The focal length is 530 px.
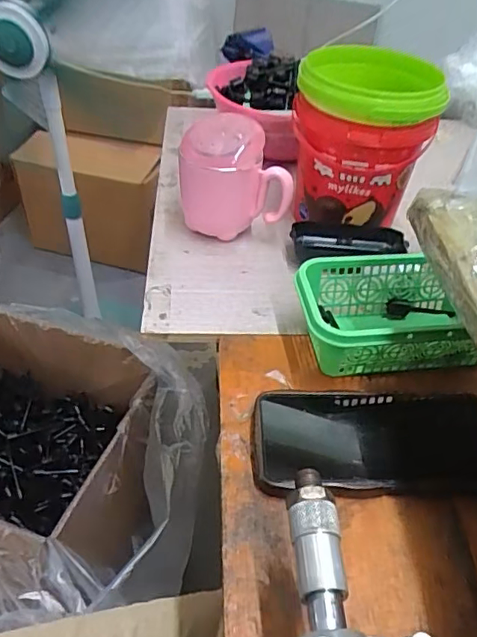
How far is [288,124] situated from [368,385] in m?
0.349

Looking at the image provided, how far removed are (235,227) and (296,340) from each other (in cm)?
15.7

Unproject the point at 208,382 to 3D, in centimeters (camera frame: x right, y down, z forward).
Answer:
(-7.9, 16.9, 140.1)

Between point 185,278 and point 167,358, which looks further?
point 167,358

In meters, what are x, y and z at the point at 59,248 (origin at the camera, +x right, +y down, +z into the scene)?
(-0.580, -0.225, 1.765)

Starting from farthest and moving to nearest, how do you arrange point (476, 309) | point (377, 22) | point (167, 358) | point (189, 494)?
point (377, 22)
point (167, 358)
point (189, 494)
point (476, 309)

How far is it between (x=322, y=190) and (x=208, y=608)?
394 mm

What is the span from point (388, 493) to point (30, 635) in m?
0.311

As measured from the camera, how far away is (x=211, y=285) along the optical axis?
493 millimetres

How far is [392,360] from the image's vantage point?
40.2 centimetres

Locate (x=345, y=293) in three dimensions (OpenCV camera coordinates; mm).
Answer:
(90, -21, 450)

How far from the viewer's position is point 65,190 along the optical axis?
45.41 inches

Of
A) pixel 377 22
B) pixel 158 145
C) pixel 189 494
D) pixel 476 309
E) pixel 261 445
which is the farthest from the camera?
pixel 158 145

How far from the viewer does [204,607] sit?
1.455 feet

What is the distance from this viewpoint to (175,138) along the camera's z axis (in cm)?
73.4

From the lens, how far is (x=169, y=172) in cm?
64.0

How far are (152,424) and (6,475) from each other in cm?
28.2

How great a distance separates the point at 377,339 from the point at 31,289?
152.8cm

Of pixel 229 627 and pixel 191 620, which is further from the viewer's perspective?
pixel 191 620

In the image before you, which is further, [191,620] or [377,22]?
[377,22]

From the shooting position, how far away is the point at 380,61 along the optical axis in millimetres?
534

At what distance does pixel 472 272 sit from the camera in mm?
285

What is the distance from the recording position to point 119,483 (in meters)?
0.684
